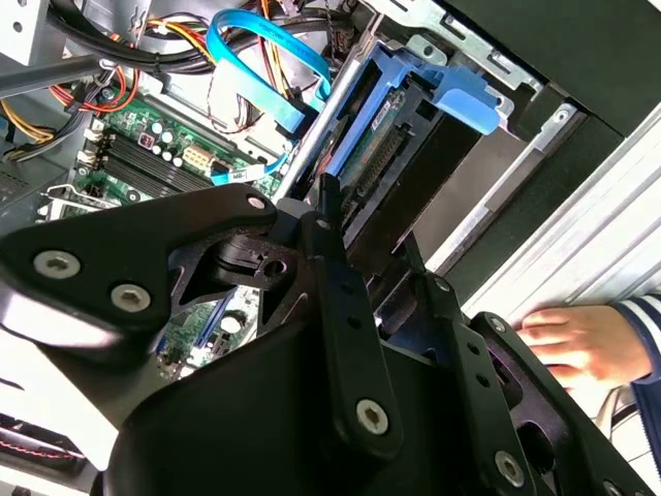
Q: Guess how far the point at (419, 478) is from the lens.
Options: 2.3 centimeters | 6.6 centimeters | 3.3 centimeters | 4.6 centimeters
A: 6.6 centimeters
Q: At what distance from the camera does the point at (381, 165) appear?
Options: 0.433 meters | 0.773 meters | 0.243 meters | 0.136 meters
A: 0.136 meters
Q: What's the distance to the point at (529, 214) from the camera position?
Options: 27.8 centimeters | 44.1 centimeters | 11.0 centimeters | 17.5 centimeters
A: 17.5 centimeters
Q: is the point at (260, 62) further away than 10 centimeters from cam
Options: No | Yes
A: Yes
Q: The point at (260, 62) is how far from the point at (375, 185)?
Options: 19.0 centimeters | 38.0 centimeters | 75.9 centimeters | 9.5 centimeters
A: 19.0 centimeters
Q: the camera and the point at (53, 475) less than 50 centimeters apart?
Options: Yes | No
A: Yes
